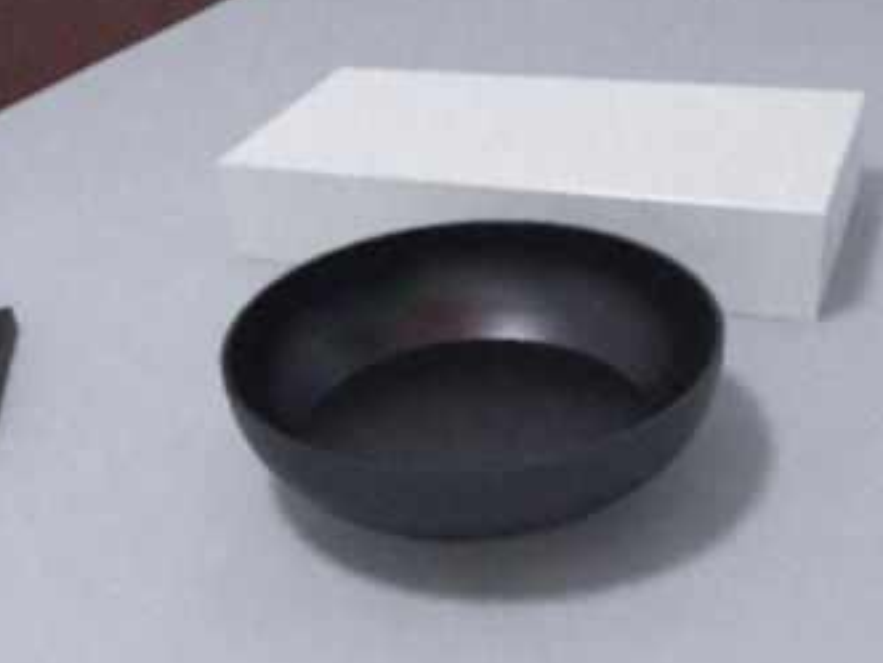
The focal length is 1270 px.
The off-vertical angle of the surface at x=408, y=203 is 0°.
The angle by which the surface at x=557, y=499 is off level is 75°.
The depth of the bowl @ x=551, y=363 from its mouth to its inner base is 1 inch.
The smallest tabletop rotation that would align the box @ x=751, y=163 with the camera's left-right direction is 22°.
